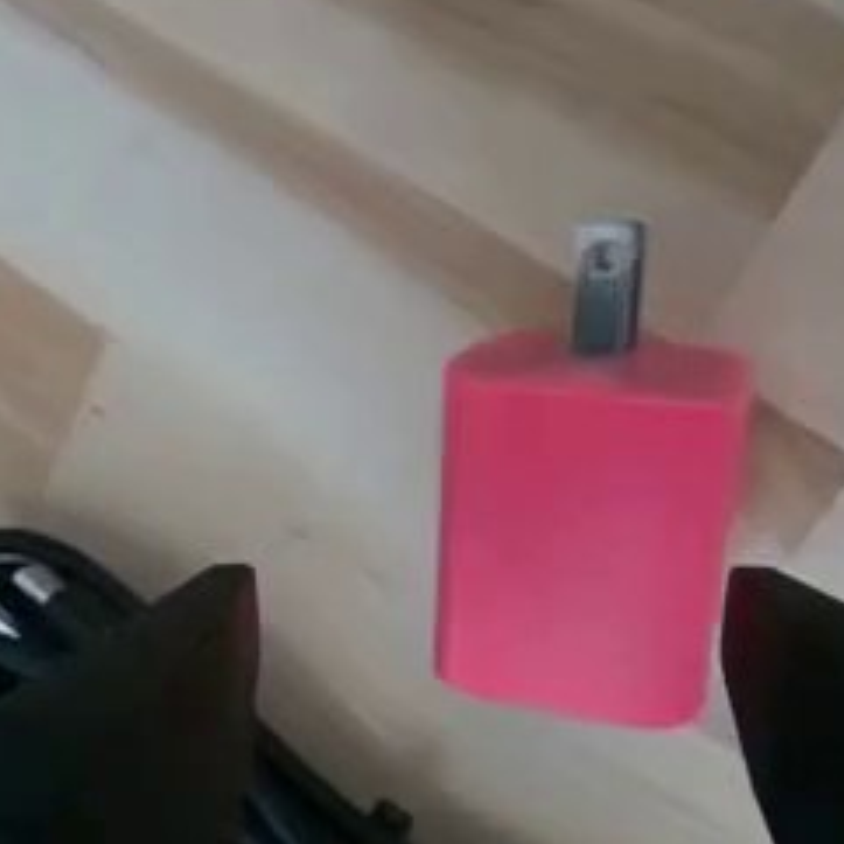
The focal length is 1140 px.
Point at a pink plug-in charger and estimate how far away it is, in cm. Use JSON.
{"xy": [590, 460], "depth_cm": 12.5}
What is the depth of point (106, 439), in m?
0.184
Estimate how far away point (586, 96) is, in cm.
14.9
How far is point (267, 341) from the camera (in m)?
0.171
